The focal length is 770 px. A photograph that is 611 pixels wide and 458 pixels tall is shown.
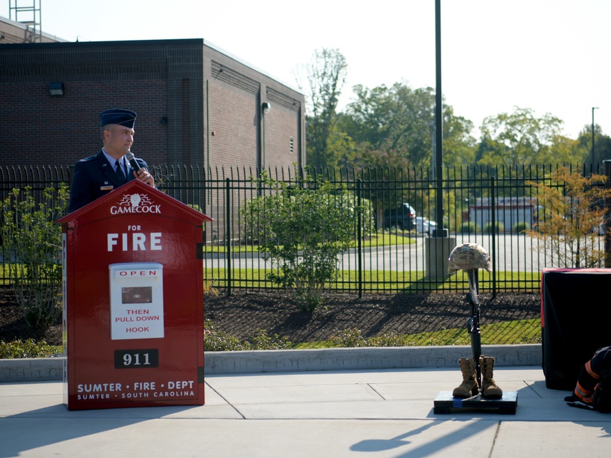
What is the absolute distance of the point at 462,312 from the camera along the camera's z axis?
11771 millimetres

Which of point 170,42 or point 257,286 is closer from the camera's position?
point 257,286

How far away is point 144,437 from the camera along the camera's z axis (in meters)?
5.27

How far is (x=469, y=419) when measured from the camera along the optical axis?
5.79m

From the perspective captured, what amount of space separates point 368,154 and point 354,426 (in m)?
46.7

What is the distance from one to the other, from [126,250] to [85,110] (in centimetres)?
2130

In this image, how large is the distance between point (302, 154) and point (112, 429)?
33955 mm

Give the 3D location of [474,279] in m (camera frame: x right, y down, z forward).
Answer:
(1.36, 0.40, 6.17)

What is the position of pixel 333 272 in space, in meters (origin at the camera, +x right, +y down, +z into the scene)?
(0.43, 0.66, 11.68)

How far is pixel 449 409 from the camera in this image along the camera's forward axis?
5.95 m

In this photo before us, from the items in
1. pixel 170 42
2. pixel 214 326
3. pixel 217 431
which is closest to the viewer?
pixel 217 431

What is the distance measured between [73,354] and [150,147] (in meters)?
20.3

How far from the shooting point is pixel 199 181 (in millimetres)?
14019

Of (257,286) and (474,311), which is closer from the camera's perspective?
(474,311)

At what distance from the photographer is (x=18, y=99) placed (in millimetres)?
26431

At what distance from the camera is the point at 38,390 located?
7.01 metres

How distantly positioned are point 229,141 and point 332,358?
21399 millimetres

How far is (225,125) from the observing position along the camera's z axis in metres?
28.1

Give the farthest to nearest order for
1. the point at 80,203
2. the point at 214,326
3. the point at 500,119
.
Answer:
the point at 500,119 → the point at 214,326 → the point at 80,203

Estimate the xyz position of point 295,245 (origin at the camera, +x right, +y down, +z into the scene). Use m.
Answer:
(-0.16, 0.25, 11.66)

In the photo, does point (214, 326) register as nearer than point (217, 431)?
No

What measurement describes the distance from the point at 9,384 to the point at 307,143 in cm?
6404

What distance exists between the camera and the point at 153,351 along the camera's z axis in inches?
239
